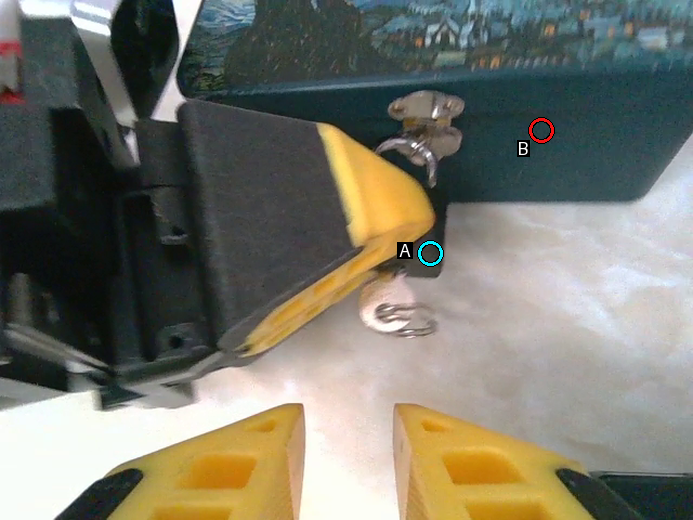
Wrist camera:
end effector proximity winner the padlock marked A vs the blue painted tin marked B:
The padlock
